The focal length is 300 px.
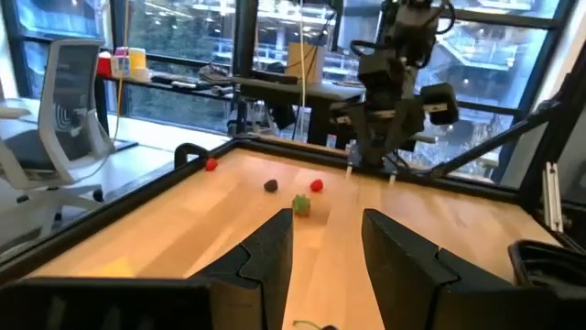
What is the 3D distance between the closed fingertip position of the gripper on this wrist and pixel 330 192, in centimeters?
52.8

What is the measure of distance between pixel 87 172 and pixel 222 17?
2577mm

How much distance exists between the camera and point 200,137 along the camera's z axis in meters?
3.576

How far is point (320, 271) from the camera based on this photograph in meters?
0.389

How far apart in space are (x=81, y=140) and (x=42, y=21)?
308.7 centimetres

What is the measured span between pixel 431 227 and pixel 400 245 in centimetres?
52.6

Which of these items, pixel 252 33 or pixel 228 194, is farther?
pixel 252 33

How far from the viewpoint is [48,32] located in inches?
138.98

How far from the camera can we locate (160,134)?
3.555m

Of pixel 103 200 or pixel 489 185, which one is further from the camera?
pixel 103 200

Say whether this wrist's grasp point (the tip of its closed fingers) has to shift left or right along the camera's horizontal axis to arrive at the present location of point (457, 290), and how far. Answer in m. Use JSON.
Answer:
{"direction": "right", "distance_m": 0.018}

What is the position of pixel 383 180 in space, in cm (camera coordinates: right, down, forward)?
(22.1, 3.2, 74.7)

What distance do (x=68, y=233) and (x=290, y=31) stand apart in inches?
140.23

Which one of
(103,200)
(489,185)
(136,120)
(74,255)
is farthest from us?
(136,120)

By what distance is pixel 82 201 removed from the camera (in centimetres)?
179.7

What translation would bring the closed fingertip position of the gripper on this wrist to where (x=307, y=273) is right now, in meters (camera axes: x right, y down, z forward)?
(0.005, 0.118, 0.272)

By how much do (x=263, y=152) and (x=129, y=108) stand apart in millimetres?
3573

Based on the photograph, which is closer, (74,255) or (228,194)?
(74,255)

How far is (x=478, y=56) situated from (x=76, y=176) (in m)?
3.624

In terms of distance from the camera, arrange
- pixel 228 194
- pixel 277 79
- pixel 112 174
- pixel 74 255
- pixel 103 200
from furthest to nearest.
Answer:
pixel 112 174, pixel 103 200, pixel 277 79, pixel 228 194, pixel 74 255

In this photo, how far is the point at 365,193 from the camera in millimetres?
652

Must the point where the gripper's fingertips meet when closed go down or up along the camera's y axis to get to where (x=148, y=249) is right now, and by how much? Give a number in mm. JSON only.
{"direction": "down", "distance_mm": 88}

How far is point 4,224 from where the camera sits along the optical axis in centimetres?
167.4

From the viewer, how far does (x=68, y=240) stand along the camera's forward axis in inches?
14.18

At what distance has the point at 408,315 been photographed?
0.067 meters

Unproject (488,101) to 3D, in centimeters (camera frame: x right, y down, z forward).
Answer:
(211.5, -72.4, 321.4)

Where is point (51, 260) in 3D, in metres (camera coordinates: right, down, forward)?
(-0.283, 0.108, 0.340)
